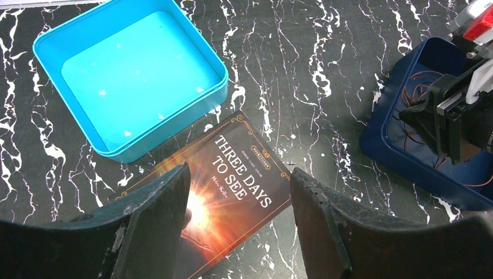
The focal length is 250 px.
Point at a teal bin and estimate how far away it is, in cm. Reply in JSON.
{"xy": [134, 67], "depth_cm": 36.6}
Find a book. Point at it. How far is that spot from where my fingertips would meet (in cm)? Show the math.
Where the fingertips would meet: at (237, 171), depth ≈ 14.9 cm
Book: at (238, 197), depth ≈ 32.1 cm
Ahead = object depth - fingertip depth = 32.1 - 14.9 = 17.2 cm
Right of the fingertips ≈ -0.2 cm
Down from the fingertips ≈ 5.3 cm
Straight-line distance = sqrt(ahead^2 + right^2 + down^2) = sqrt(17.2^2 + (-0.2)^2 + 5.3^2) = 18.0 cm
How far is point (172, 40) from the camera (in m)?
0.380
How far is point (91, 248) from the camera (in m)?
0.054
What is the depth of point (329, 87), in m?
0.381
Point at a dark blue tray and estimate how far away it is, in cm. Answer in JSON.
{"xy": [437, 56], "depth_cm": 37.1}
